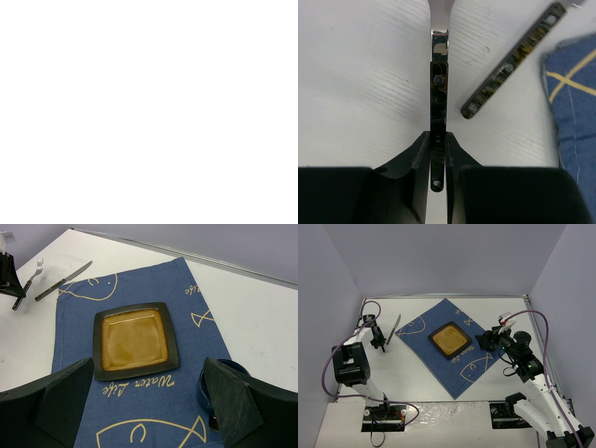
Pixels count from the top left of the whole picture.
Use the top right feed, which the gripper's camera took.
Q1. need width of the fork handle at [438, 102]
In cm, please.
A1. It measures about 1.1 centimetres.

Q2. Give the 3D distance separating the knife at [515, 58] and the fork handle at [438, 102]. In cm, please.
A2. Roughly 7.6 centimetres.

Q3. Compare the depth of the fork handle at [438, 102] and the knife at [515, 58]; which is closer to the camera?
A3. The fork handle is closer.

